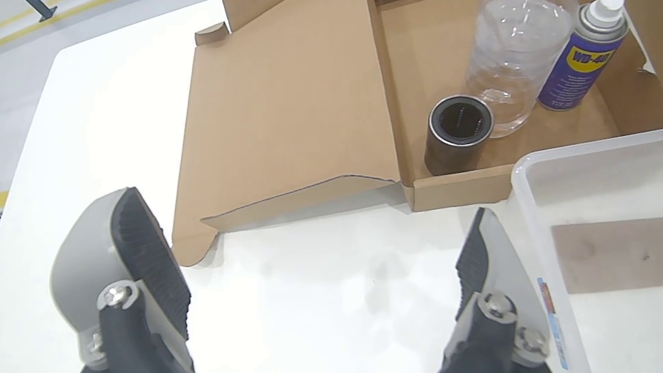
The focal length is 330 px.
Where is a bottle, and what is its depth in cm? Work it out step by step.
Location: (525, 21)
Edges: (480, 7), (561, 50)
Span in the image = √((561 - 480)² + (50 - 7)²) = 92 px
True span ≈ 6.2 cm
Distance from the camera = focal length × true span / span in the image = 330 × 6.2 / 92 = 22.2 cm
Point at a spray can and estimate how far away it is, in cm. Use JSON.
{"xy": [601, 26], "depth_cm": 23.3}
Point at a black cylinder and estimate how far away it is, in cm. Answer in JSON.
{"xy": [461, 121], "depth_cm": 28.4}
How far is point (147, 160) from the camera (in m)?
0.445
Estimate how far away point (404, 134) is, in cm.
35.2
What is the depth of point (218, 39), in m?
0.483
